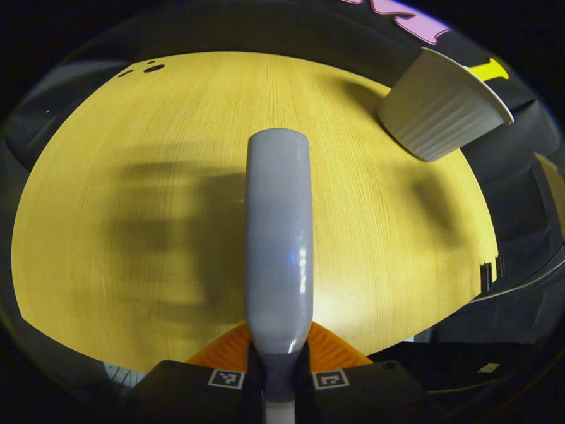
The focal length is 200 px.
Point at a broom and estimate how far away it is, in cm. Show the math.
Pixel: (279, 237)
Edge pixels: (245, 290), (313, 290)
Apparent size = 313 - 245 = 68 px
Actual size ~ 3.7 cm
Distance = focal length * actual size / apparent size = 200 * 3.7 / 68 = 10.9 cm
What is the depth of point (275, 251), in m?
0.11
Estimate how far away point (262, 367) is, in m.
0.09
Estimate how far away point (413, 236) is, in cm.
24.2
